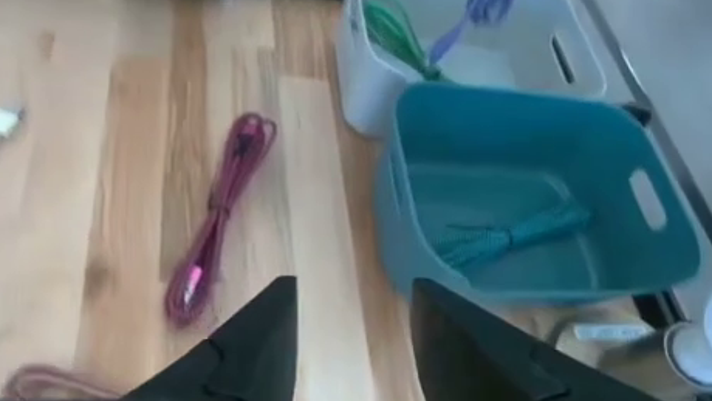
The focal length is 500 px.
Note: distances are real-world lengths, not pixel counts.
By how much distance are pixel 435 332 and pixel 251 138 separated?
0.955ft

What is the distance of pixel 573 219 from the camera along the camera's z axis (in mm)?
402

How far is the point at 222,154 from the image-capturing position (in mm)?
360

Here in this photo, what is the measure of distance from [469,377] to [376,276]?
27.3cm

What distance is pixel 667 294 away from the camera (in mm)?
385

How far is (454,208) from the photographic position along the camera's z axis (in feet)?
1.304

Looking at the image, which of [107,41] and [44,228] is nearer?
[44,228]

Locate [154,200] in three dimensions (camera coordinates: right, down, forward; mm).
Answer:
(-135, 0, 326)

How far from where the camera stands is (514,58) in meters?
0.501

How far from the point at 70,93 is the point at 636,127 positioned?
412 millimetres

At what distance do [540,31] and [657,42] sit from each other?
2.345 metres

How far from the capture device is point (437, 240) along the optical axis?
0.375m

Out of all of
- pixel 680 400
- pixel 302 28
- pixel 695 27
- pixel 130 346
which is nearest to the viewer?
pixel 130 346

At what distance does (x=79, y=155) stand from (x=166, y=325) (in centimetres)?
13.4

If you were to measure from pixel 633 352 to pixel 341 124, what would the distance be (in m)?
0.253

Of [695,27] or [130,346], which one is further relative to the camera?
[695,27]

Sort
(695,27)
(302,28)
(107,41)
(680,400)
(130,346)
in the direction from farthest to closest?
(695,27)
(302,28)
(107,41)
(680,400)
(130,346)

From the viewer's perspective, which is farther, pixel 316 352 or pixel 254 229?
pixel 254 229

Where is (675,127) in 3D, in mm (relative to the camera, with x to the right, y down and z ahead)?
(1257, -286, 2122)

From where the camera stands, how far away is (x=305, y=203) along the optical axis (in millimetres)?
362

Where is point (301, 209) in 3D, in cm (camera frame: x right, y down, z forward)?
(-4.0, 0.7, 35.8)

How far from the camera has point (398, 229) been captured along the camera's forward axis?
31.4cm

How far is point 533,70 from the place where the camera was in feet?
1.576
